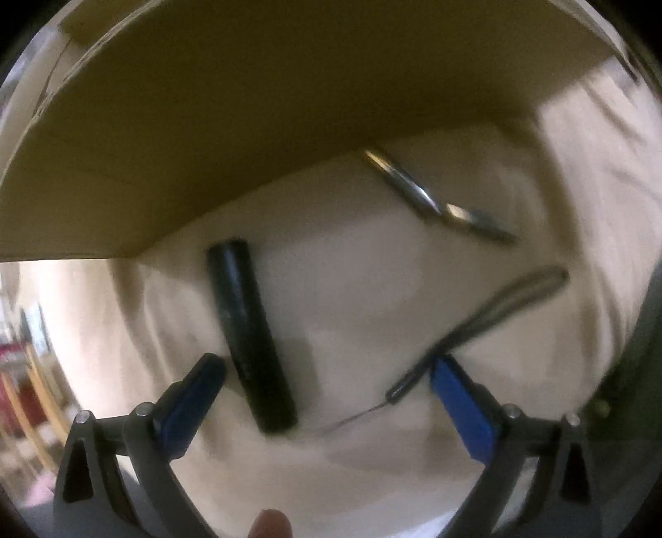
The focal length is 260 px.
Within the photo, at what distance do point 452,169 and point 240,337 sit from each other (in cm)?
13.5

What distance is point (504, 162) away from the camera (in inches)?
4.43

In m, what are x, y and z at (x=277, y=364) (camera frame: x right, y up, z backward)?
(-0.024, -0.039, -0.114)

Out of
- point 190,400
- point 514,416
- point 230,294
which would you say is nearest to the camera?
point 514,416

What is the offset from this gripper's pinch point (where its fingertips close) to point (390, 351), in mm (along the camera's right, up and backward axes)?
(30, 1, 12)

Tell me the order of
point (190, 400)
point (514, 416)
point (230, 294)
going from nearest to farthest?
point (514, 416) < point (190, 400) < point (230, 294)

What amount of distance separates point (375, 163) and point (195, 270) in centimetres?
10.7

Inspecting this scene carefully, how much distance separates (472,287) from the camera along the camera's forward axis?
0.116m

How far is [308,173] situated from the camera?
0.386ft

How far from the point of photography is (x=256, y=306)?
0.364 feet

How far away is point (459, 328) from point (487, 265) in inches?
1.45

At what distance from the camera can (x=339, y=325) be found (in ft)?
0.392

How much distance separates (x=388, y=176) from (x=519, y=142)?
101 mm

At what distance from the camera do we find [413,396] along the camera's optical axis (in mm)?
119

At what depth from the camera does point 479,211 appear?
0.378 ft

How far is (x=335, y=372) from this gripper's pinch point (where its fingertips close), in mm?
15

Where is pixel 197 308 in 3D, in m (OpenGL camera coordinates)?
(-0.069, -0.014, -0.122)

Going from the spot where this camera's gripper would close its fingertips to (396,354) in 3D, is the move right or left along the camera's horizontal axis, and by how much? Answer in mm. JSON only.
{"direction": "right", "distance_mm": 34}

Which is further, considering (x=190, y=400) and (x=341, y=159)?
(x=341, y=159)

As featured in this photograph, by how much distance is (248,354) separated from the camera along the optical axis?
107mm

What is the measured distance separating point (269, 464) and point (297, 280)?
11.4cm

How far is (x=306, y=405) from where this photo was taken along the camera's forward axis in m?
0.121

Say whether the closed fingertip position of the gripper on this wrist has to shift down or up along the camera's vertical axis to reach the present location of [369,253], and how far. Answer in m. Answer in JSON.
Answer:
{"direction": "up", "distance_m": 0.048}

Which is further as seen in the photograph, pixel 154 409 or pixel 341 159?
pixel 341 159

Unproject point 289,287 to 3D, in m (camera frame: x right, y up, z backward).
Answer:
(-0.019, -0.003, -0.120)

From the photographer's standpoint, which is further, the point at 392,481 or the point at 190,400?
the point at 392,481

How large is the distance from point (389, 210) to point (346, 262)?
33 millimetres
